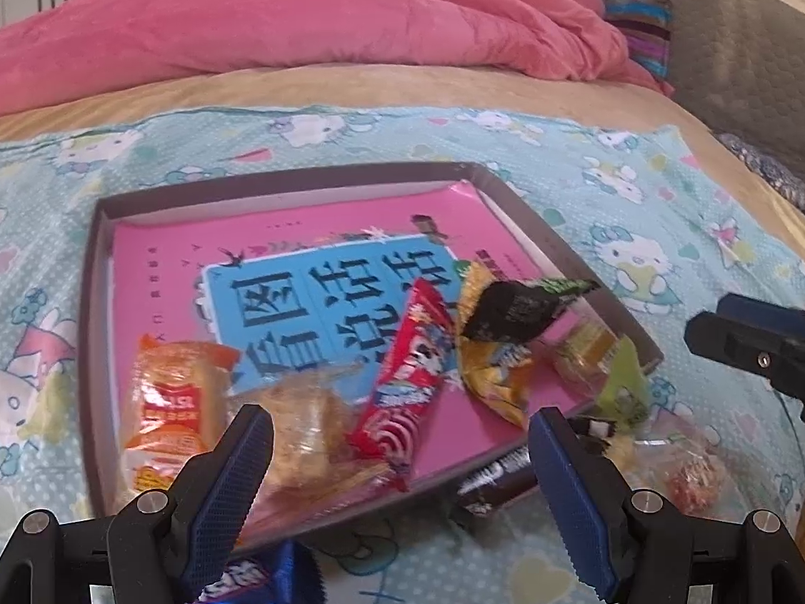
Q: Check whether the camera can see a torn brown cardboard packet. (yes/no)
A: no
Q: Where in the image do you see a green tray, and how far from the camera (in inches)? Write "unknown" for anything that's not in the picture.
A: unknown
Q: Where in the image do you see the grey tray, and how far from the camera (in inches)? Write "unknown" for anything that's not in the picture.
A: (98,320), 7.4 inches
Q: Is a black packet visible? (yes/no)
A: yes
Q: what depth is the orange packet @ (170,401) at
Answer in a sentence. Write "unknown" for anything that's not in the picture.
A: It's roughly 6.2 inches from the lens.
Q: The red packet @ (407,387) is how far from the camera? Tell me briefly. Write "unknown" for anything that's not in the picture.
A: 7.7 inches, roughly.
